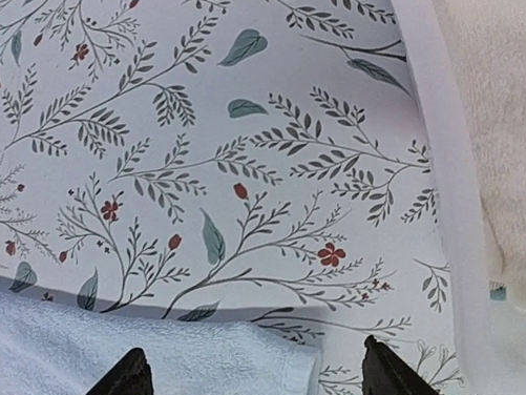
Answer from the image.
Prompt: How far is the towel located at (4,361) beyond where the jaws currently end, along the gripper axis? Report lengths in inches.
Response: 3.0 in

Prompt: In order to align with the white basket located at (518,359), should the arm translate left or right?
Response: right

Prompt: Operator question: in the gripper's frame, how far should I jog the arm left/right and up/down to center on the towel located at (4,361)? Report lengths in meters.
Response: left by 0.207 m and down by 0.143 m

